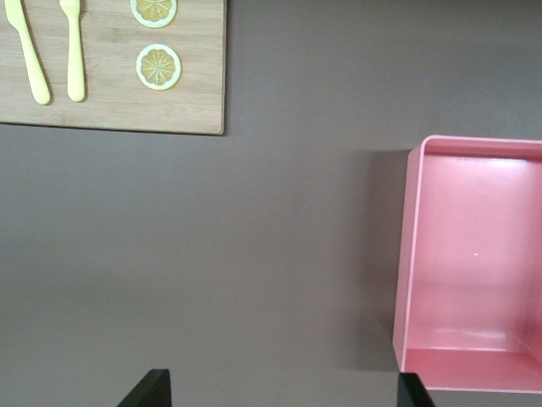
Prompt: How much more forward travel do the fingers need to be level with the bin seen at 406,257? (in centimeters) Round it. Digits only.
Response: 35

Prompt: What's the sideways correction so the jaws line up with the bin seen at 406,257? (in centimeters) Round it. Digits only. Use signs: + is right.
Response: 14

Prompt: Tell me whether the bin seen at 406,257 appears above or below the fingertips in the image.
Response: above

